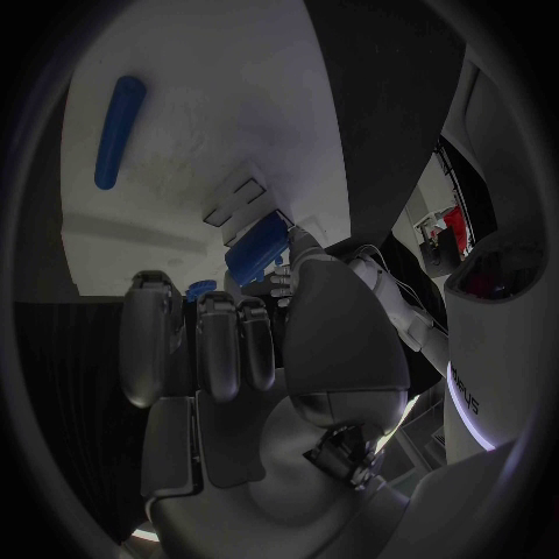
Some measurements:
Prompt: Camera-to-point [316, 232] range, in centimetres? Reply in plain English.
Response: It's about 24.5 cm away.

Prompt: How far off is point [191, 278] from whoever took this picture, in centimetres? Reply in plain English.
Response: The depth is 27.4 cm.

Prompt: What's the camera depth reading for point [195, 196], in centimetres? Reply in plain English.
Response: 11.0 cm.

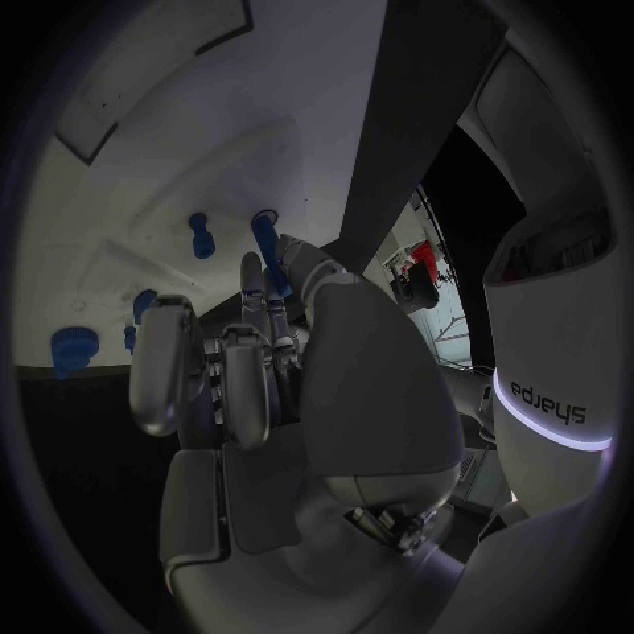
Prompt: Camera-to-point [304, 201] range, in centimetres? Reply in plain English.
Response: It's about 14.7 cm away.

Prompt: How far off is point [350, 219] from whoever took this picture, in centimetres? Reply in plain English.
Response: The depth is 21.7 cm.

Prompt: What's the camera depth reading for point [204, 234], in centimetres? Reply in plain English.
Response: 9.9 cm.

